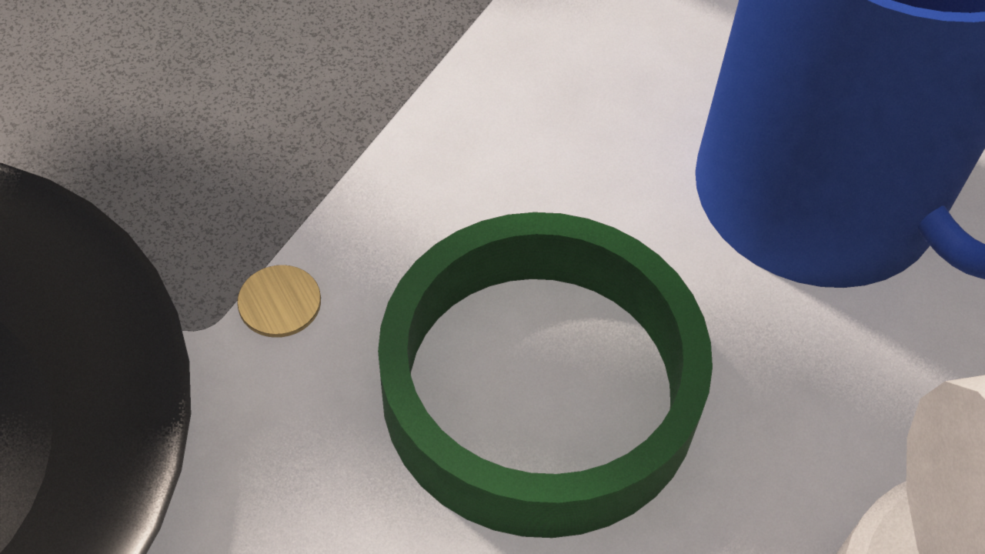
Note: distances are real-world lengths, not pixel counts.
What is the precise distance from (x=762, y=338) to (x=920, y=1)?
113 millimetres

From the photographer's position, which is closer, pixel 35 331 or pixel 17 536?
pixel 17 536

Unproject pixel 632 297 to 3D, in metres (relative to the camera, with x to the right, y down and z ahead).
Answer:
(0.042, 0.006, 0.369)

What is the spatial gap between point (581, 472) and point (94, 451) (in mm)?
131

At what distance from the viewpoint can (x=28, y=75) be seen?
0.422 metres

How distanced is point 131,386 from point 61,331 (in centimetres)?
3.2

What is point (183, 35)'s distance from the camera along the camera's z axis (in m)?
0.434

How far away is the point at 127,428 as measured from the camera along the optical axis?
13.20 inches

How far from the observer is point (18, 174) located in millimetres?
374

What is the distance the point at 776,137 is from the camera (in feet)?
1.129

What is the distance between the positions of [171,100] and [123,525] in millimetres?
159

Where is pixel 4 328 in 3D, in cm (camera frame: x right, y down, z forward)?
(-14.2, 1.5, 36.2)

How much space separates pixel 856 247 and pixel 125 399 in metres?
0.214

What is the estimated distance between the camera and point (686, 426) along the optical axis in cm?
32.9

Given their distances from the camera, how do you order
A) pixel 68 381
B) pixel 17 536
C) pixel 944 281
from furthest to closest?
pixel 944 281
pixel 68 381
pixel 17 536

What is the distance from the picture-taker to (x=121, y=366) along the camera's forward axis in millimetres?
346

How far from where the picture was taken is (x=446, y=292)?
1.201 ft

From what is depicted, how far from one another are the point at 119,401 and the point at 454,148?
13.7cm

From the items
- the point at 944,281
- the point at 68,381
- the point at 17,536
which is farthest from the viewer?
the point at 944,281

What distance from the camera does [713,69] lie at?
43.3 cm

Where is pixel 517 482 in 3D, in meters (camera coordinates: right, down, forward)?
(0.006, 0.053, 0.319)

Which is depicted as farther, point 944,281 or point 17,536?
point 944,281
